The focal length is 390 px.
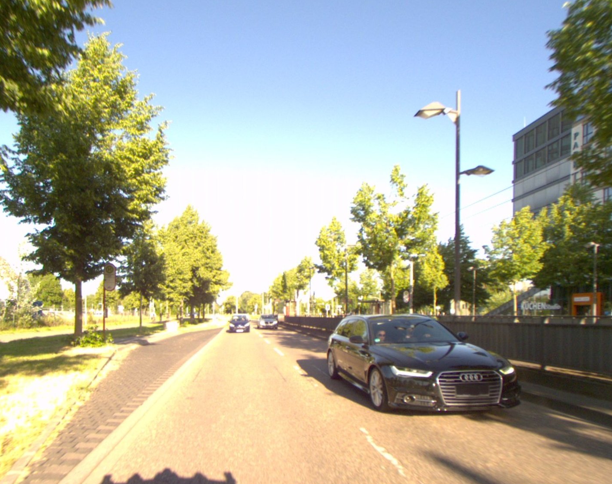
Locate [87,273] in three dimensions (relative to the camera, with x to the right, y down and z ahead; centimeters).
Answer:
(-847, 106, 1411)

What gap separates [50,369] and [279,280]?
44.7 meters

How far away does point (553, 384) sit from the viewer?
269 inches

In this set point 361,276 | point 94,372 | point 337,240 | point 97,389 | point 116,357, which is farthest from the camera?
point 361,276

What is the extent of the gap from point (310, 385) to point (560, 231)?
120 ft

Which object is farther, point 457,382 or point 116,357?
point 116,357

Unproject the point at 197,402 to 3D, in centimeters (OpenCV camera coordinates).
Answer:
(-201, 293, 667)

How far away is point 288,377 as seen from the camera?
934 centimetres

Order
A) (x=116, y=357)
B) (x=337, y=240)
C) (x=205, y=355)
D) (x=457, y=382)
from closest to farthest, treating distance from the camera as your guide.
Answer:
(x=457, y=382)
(x=116, y=357)
(x=205, y=355)
(x=337, y=240)

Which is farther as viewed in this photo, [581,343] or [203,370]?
[203,370]

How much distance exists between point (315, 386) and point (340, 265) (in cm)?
1806

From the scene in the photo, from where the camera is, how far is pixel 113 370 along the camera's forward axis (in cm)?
950

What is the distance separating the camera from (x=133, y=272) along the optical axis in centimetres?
2436

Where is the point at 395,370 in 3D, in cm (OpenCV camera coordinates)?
(139, 204, 634)

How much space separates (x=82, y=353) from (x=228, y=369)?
5319 millimetres

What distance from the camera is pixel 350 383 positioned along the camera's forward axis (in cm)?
729

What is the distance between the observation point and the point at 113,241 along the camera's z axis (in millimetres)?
12891

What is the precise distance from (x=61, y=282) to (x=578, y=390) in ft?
44.2

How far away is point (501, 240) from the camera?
90.6 feet

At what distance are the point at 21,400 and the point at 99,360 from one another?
184 inches

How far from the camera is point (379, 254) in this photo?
15.4 meters

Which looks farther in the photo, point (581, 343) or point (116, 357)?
point (116, 357)

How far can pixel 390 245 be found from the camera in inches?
611
